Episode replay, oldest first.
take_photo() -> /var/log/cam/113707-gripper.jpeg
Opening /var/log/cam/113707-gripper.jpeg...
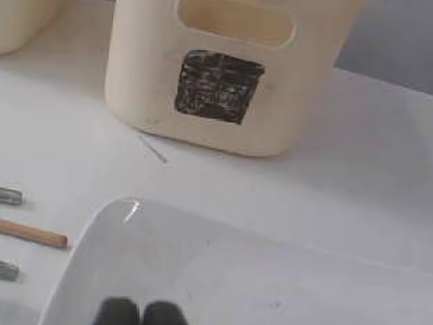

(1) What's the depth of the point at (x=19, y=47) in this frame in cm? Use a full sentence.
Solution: The point at (x=19, y=47) appears at a camera distance of 58.0 cm.
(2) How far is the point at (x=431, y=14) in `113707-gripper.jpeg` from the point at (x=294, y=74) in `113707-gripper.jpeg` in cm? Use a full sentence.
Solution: From the point at (x=431, y=14) in `113707-gripper.jpeg` to the point at (x=294, y=74) in `113707-gripper.jpeg` it is 35.0 cm.
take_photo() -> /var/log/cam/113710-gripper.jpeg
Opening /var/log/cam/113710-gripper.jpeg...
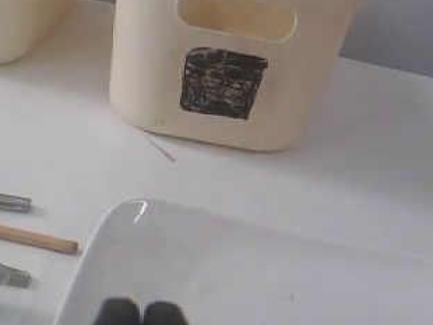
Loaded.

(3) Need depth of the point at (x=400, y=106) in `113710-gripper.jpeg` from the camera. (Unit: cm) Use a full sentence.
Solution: The distance between the lens and the point at (x=400, y=106) in `113710-gripper.jpeg` is 65.6 cm.
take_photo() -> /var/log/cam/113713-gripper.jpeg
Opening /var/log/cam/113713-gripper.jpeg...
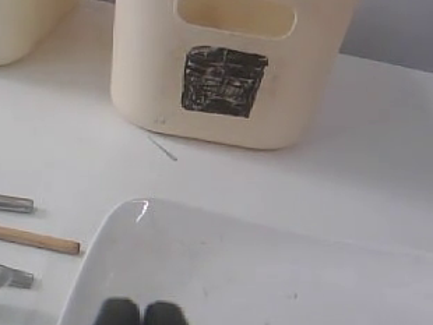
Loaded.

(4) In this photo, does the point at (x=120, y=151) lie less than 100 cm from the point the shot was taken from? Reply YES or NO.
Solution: YES
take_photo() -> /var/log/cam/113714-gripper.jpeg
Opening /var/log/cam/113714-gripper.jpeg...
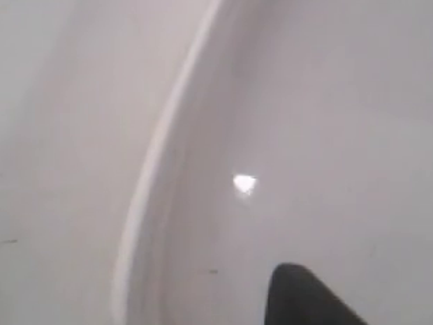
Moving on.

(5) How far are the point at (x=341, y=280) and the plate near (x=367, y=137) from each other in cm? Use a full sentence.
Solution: The real-world distance between the point at (x=341, y=280) and the plate near (x=367, y=137) is approximately 5.3 cm.
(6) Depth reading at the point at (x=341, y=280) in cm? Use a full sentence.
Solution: Along the camera's viewing axis, the point at (x=341, y=280) is 25.5 cm out.
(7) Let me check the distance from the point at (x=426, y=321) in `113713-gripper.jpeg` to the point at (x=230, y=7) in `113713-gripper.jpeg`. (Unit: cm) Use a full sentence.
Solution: The Euclidean distance from the point at (x=426, y=321) in `113713-gripper.jpeg` to the point at (x=230, y=7) in `113713-gripper.jpeg` measures 24.1 cm.
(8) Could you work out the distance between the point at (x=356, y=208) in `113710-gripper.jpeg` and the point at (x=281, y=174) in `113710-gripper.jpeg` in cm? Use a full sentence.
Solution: The Euclidean distance from the point at (x=356, y=208) in `113710-gripper.jpeg` to the point at (x=281, y=174) in `113710-gripper.jpeg` measures 5.8 cm.
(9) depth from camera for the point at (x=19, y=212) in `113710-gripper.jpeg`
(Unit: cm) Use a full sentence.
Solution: The estimated depth of the point at (x=19, y=212) in `113710-gripper.jpeg` from the camera is 41.3 cm.
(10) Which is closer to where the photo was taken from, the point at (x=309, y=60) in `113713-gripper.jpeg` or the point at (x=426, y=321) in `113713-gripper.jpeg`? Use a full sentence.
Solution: Between the point at (x=309, y=60) in `113713-gripper.jpeg` and the point at (x=426, y=321) in `113713-gripper.jpeg`, the one closer to the camera is the point at (x=426, y=321) in `113713-gripper.jpeg`.
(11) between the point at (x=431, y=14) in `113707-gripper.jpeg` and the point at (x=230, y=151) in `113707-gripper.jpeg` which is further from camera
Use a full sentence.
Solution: Comparing the point at (x=230, y=151) in `113707-gripper.jpeg` and the point at (x=431, y=14) in `113707-gripper.jpeg`, the more distant object is the point at (x=431, y=14) in `113707-gripper.jpeg`.
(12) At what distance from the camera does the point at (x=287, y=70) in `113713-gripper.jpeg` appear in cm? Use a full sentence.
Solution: Relative to the camera, the point at (x=287, y=70) in `113713-gripper.jpeg` sits at a depth of 49.4 cm.
